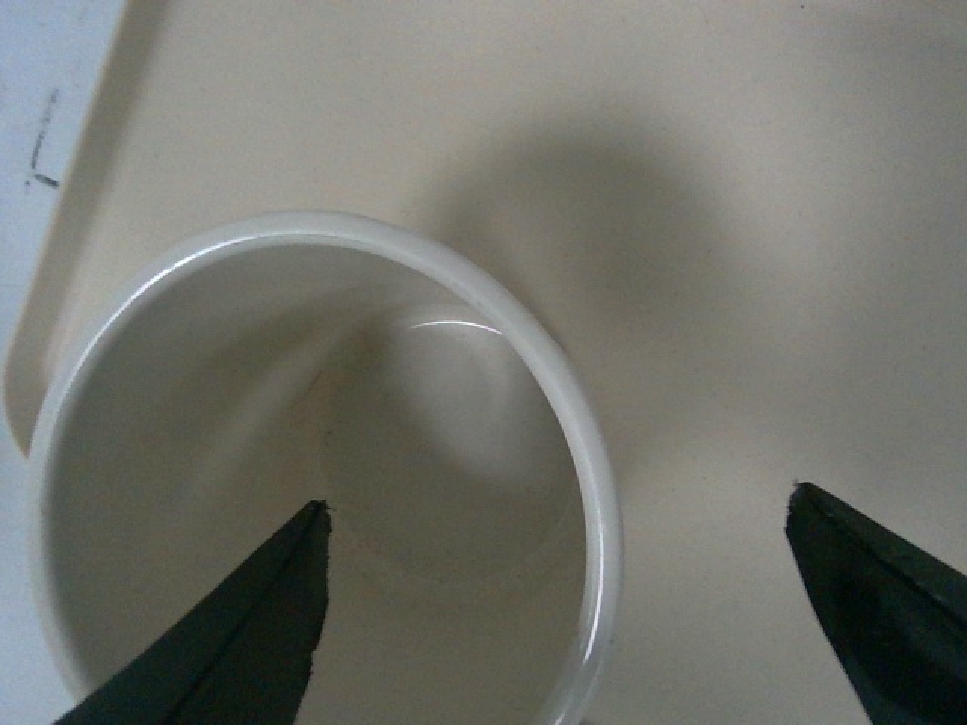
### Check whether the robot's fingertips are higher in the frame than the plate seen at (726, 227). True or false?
False

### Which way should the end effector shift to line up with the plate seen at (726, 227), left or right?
Right

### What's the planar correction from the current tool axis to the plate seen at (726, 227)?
5.6 centimeters to the right; 2.3 centimeters up

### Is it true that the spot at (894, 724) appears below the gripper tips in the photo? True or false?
True

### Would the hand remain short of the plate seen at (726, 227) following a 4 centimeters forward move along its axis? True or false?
True

